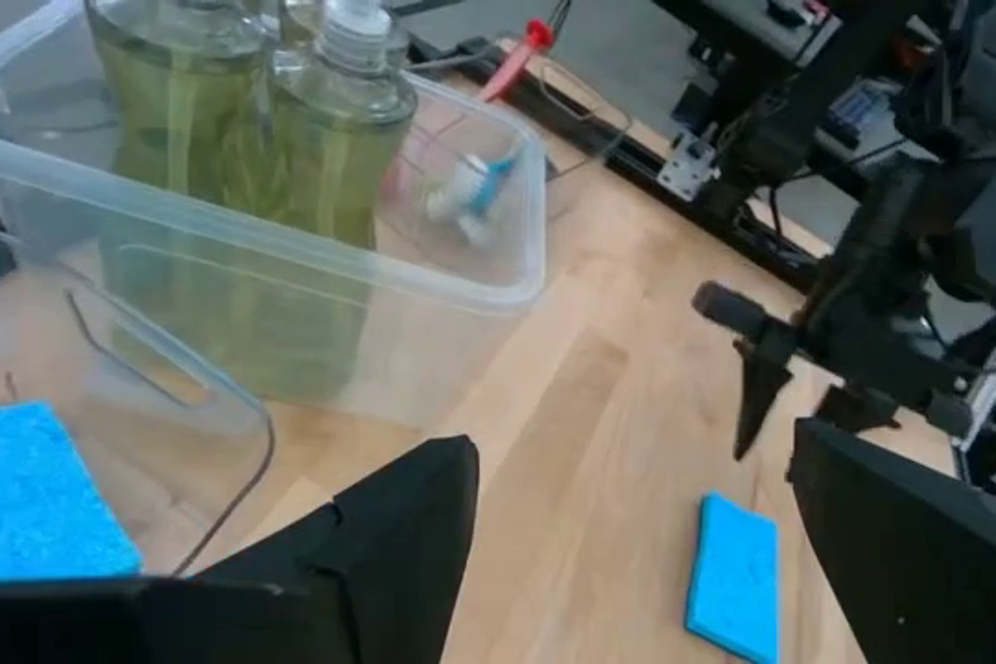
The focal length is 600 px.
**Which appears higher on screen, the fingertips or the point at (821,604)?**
the fingertips

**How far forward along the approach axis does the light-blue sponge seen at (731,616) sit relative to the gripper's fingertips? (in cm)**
20.2 cm

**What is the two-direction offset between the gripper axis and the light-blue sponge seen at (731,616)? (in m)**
0.090 m right, 0.243 m down

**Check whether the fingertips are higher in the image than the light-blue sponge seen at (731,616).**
yes

